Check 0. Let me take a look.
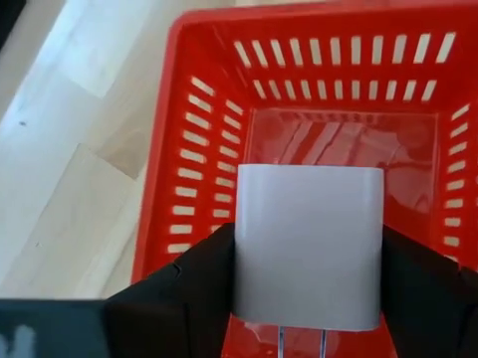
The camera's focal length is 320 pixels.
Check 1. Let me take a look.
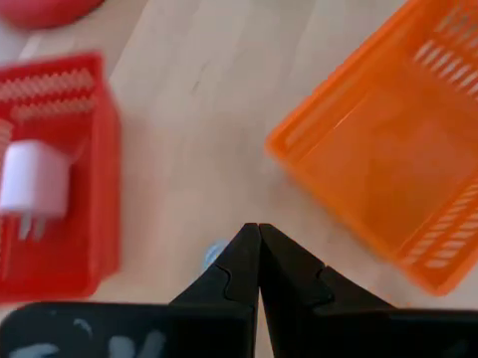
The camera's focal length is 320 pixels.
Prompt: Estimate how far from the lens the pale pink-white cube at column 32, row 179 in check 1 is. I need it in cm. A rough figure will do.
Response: about 19 cm

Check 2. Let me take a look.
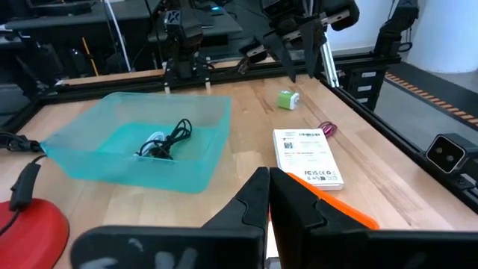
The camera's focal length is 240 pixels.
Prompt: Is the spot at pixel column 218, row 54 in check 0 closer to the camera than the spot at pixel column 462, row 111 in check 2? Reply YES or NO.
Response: YES

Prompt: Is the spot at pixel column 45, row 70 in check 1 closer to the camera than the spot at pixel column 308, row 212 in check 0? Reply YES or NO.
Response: NO

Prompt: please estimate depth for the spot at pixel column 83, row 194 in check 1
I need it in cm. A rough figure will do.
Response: about 23 cm

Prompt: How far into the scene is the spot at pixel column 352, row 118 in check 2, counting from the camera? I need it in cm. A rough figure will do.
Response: about 50 cm

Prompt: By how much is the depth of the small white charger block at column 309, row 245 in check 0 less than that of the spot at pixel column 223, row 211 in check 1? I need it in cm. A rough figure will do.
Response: 14 cm

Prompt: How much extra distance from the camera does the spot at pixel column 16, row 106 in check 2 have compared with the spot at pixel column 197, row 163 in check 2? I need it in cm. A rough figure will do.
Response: about 209 cm

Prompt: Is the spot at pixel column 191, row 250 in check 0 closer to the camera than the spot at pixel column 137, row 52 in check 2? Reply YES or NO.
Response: YES

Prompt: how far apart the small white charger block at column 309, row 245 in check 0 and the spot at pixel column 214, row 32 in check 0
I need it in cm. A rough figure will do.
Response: about 8 cm

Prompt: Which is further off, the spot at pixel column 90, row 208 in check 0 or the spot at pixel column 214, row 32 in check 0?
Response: the spot at pixel column 90, row 208 in check 0

